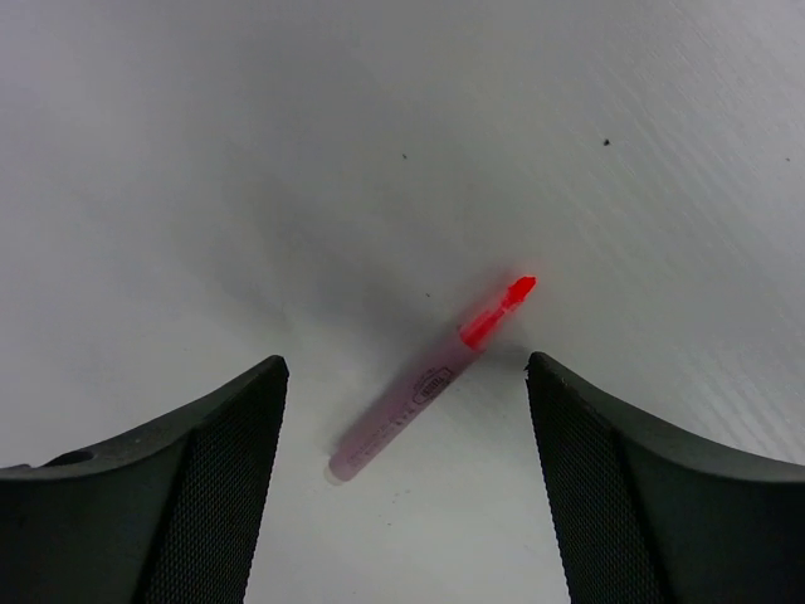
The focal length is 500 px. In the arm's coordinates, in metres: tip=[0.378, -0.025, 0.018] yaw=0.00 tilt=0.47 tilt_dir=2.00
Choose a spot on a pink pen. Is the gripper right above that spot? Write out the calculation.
Pink pen: pixel (406, 399)
Going straight down, the gripper lands at: (410, 349)
Offset right in the image ≈ -0.001 m
Offset up in the image ≈ -0.017 m
Image right, in the arm's axes = (cos(yaw), sin(yaw)) = (cos(0.00), sin(0.00)) = (1.000, 0.000)
Image up, in the arm's axes = (-sin(yaw), cos(yaw)) = (0.000, 1.000)
Move = offset right × image right + offset up × image up = -0.001 × (1.000, 0.000) + (-0.017) × (0.000, 1.000) = (-0.001, -0.017) m
Target = tip + move = (0.378, -0.025) + (-0.001, -0.017) = (0.377, -0.042) m
Distance to move = √((-0.001)² + (-0.017)²) = 0.017 m
Lined up (within 0.02 m)? 0.017 < 0.02, so yes
